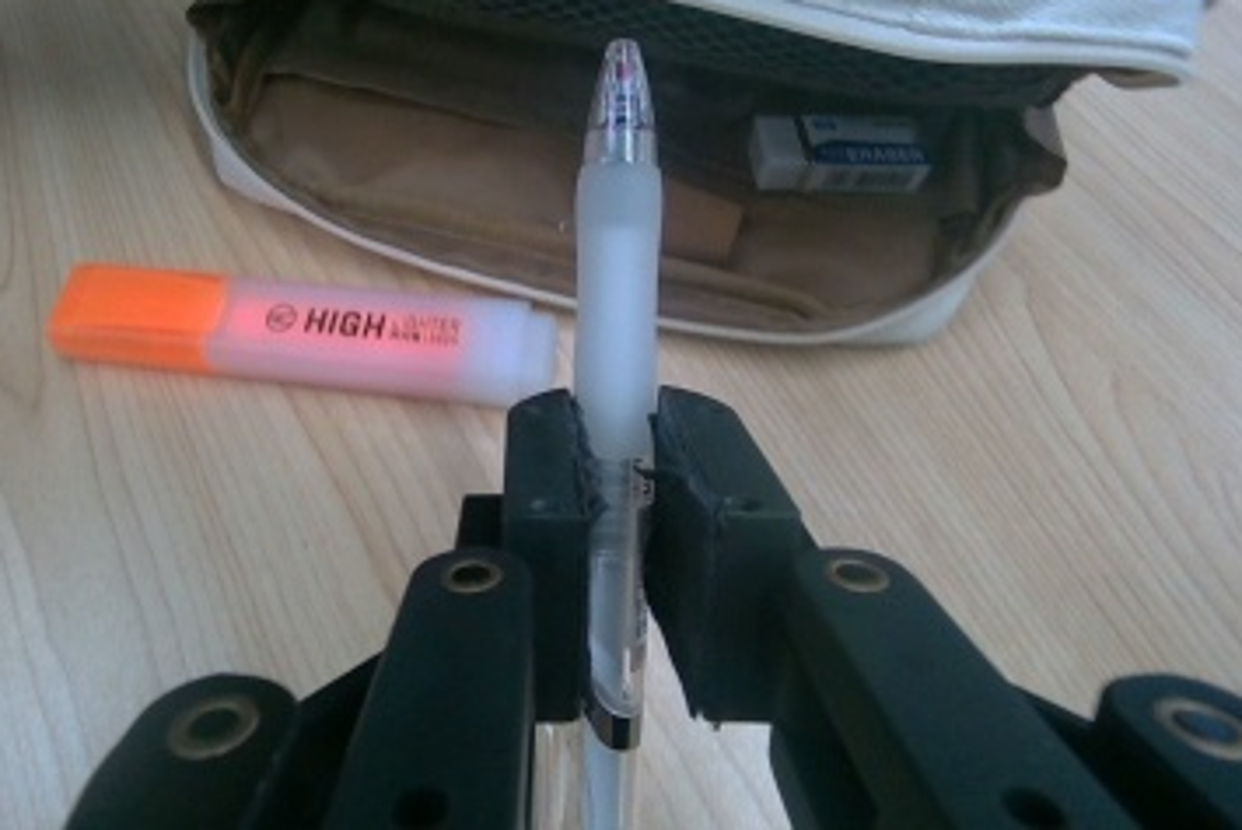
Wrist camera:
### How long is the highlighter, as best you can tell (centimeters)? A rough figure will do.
Around 12 cm.

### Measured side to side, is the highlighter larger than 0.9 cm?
Yes.

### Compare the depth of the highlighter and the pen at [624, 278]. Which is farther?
The highlighter.

